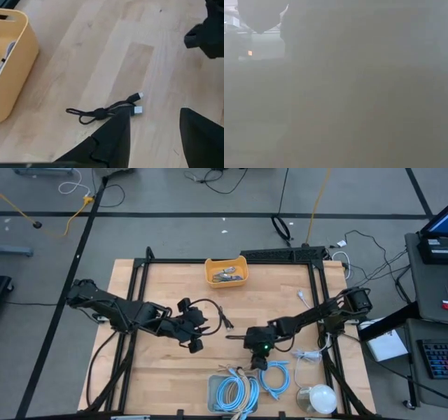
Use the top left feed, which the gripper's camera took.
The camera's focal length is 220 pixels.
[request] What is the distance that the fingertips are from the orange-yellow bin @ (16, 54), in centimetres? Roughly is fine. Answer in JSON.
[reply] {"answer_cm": 33}
